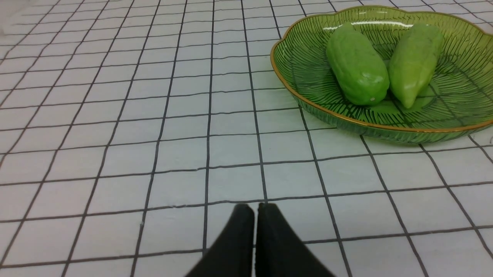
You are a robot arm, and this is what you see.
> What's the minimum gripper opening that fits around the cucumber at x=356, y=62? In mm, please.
46 mm
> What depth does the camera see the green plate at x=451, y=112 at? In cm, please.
34.2 cm
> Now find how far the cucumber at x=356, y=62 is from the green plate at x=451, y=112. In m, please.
0.104 m
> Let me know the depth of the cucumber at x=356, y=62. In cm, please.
34.1 cm
